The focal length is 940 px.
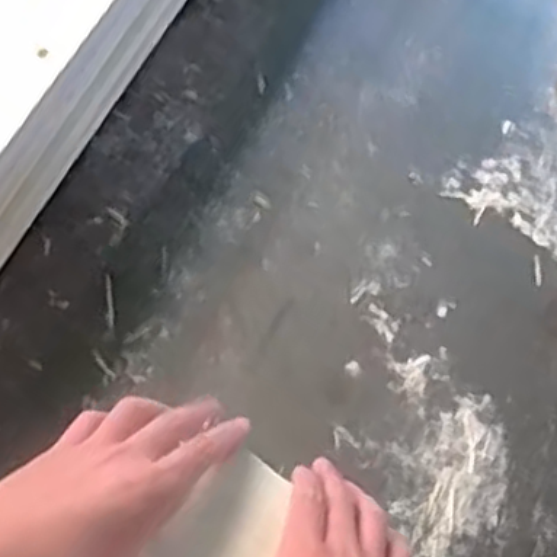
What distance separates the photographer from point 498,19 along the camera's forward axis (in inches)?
32.48

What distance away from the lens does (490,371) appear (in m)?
0.718

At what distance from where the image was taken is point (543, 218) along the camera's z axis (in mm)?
767

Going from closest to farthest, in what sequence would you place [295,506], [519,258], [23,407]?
1. [295,506]
2. [23,407]
3. [519,258]

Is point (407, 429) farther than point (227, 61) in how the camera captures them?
No

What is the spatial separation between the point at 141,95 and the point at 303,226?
0.533ft

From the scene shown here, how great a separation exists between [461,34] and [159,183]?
0.296m

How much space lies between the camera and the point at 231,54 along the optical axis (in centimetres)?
78.6

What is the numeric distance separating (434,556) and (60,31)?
439 millimetres

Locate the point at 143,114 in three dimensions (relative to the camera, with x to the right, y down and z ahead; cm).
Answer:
(-10.4, -12.7, 75.2)

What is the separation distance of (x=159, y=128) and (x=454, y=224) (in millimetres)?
245

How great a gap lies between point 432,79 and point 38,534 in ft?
1.688

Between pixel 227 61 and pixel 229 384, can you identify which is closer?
pixel 229 384

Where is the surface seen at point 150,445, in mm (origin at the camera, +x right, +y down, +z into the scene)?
(-70, 92, 519)

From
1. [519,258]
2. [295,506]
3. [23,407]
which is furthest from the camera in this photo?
[519,258]

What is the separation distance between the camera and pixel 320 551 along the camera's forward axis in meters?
0.500

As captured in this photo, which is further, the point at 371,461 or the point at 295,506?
the point at 371,461

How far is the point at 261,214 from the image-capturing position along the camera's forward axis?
0.741 meters

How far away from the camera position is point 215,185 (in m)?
0.743

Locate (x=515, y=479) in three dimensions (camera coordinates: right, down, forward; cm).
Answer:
(18.0, 15.2, 69.0)

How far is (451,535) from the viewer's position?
2.186 ft

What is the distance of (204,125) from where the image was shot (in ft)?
2.488

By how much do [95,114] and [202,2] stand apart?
0.148m
